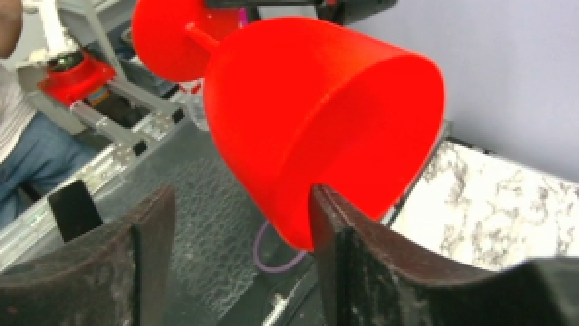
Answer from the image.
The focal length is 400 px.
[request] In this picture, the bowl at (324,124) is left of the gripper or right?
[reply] right
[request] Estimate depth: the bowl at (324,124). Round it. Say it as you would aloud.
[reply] eighteen centimetres
